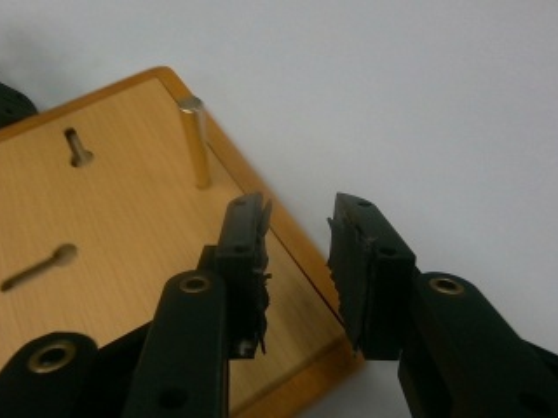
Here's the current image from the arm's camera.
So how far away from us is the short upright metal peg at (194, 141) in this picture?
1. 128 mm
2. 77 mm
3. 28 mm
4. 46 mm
1.
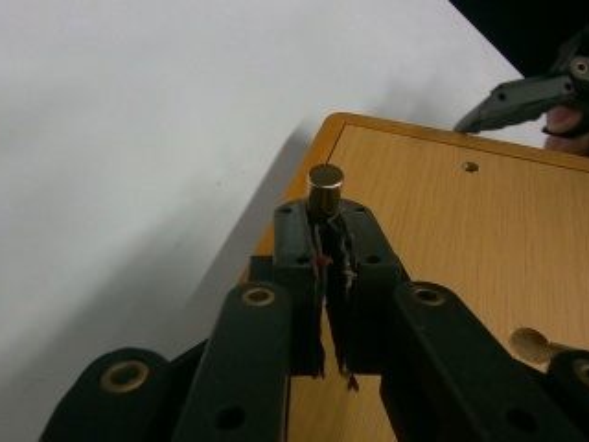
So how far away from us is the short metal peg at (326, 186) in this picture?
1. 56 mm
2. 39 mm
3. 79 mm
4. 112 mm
3.
